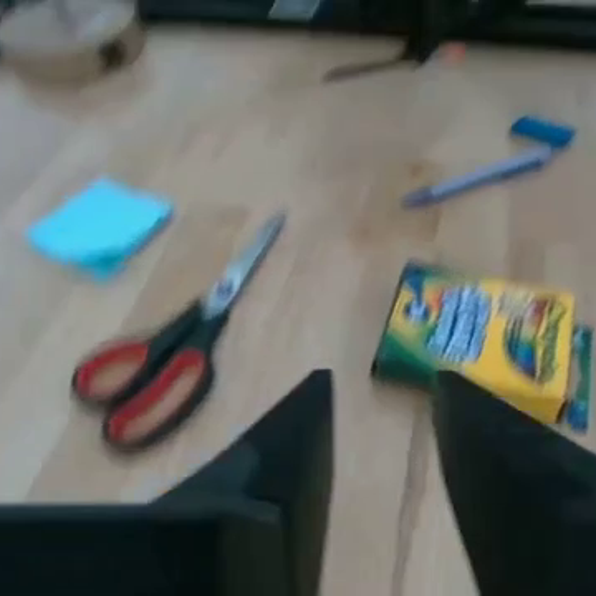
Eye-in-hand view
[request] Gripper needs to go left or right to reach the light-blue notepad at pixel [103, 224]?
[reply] Left
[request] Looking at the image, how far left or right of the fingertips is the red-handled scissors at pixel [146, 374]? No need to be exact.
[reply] Left: 12 cm
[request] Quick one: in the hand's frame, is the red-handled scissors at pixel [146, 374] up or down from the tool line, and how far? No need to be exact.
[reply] Down: 9 cm
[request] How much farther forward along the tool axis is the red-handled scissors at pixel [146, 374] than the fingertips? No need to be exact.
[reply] Approx. 18 cm
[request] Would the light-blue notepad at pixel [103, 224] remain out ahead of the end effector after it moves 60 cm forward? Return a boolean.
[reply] False
